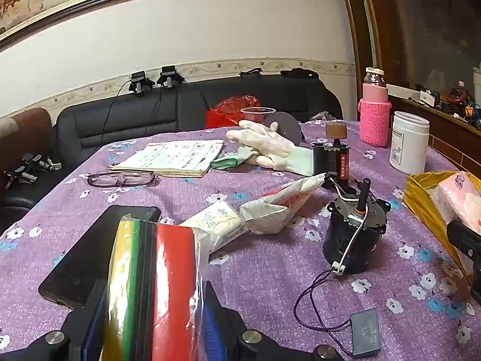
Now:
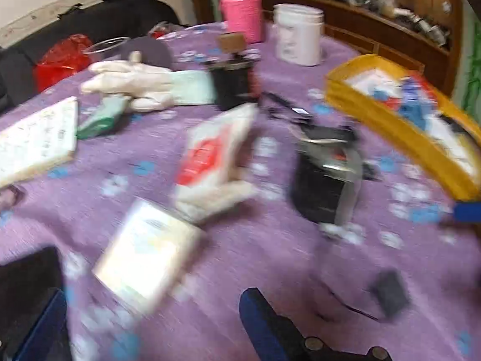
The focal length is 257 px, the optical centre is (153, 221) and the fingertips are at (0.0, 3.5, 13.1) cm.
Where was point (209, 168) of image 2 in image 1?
[269, 196]
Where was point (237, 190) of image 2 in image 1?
[281, 214]
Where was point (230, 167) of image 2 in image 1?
[285, 203]
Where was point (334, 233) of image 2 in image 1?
[337, 269]
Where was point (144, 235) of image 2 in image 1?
[212, 215]
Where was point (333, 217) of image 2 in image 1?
[341, 258]
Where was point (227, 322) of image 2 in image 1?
[231, 289]
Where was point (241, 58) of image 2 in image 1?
[339, 144]
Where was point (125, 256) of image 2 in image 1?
[195, 222]
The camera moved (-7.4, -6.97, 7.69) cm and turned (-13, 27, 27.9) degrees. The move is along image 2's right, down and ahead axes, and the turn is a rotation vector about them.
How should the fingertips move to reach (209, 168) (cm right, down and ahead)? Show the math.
Match in image 1: (269, 196)
Lens distortion: too large to triangulate
Estimated depth ≈ 17.1 cm
Right of the camera = (x - centre x) · depth / focal length = (209 - 153) · 17.1 / 257 = 3.7 cm
Down from the camera = (y - centre y) · depth / focal length = (168 - 221) · 17.1 / 257 = -3.5 cm
From the fingertips = (right, down, depth) - fingertips = (3.7, -3.5, 17.1) - (0.0, 3.5, 13.1) = (3.7, -7.0, 4.0) cm
Would closing now pinch that exact spot? no
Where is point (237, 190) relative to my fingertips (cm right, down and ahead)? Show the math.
Match in image 1: (281, 214)
Lens distortion: too large to triangulate
Estimated depth ≈ 15.8 cm
Right of the camera ≈ 5.4 cm
Down from the camera ≈ -2.0 cm
From the fingertips = (right, down, depth) - fingertips = (5.4, -2.0, 15.8) - (0.0, 3.5, 13.1) = (5.4, -5.5, 2.7) cm
Would closing now pinch that exact spot? no
